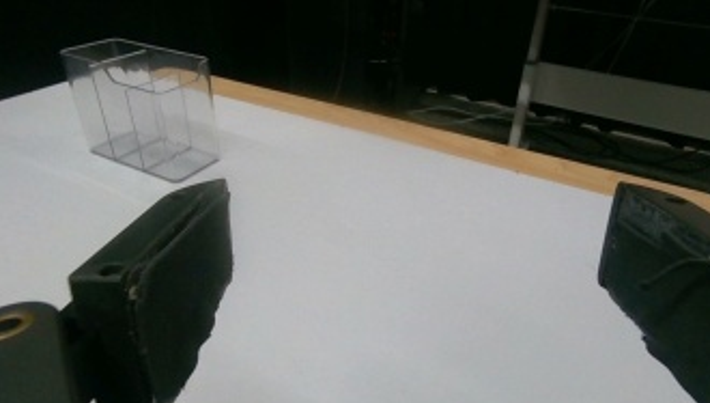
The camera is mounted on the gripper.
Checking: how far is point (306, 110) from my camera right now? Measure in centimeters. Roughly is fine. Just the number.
63

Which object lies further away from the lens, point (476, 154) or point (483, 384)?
point (476, 154)

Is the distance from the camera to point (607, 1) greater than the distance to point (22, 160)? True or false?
True.

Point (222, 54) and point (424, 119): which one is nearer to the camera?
point (222, 54)

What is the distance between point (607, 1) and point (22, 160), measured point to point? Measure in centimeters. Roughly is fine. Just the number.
176

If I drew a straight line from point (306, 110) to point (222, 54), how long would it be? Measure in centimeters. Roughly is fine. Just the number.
102

